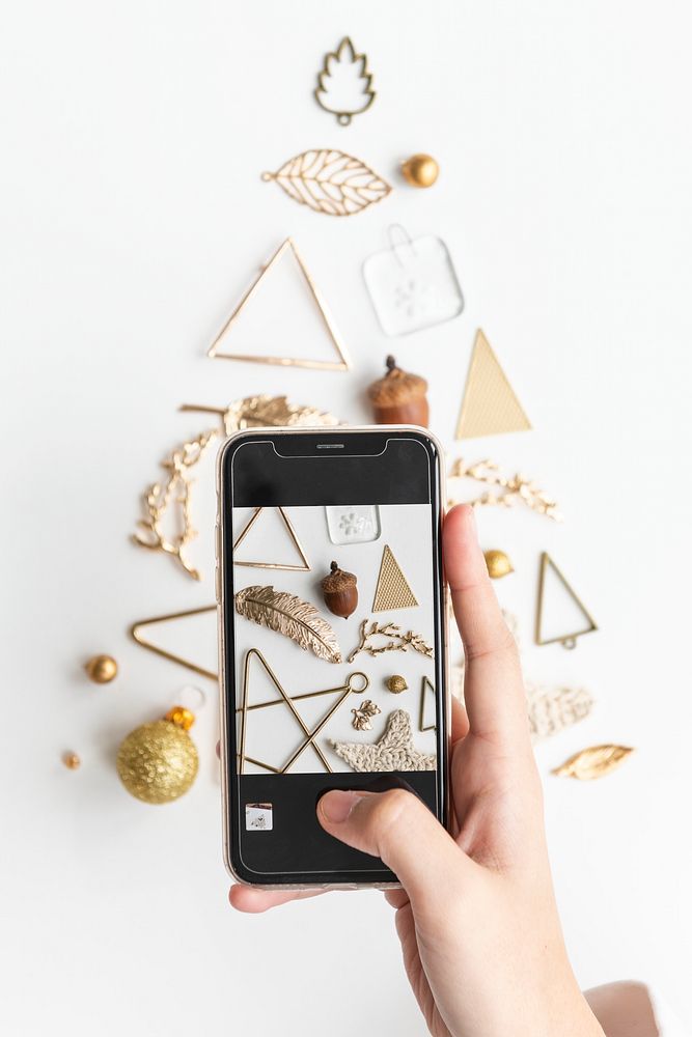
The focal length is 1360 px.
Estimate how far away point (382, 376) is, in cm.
53.6
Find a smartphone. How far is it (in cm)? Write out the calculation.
Location: (326, 640)
Endpoints: (310, 886), (341, 428)
Size in the image = sqrt((341 - 310)^2 + (886 - 428)^2) = 459 px
Actual size: about 14.9 cm
Distance = focal length * actual size / size in the image = 1360 * 14.9 / 459 = 44.1 cm
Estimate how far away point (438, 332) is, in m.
0.541
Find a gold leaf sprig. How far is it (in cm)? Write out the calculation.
Location: (169, 497)
Endpoints: (163, 551), (188, 440)
Size in the image = sqrt((188 - 163)^2 + (551 - 440)^2) = 114 px
Actual size: about 4.5 cm
Distance = focal length * actual size / size in the image = 1360 * 4.5 / 114 = 53.7 cm
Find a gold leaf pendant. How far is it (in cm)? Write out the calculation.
Location: (330, 183)
Endpoints: (263, 173), (389, 191)
Size in the image = sqrt((389 - 263)^2 + (191 - 173)^2) = 127 px
Actual size: about 5.0 cm
Distance = focal length * actual size / size in the image = 1360 * 5.0 / 127 = 53.5 cm
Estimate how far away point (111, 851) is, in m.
0.541
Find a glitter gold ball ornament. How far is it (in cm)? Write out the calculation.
Location: (159, 758)
Endpoints: (138, 799), (185, 708)
Size in the image = sqrt((185 - 138)^2 + (799 - 708)^2) = 102 px
Actual size: about 3.8 cm
Distance = focal length * actual size / size in the image = 1360 * 3.8 / 102 = 50.7 cm
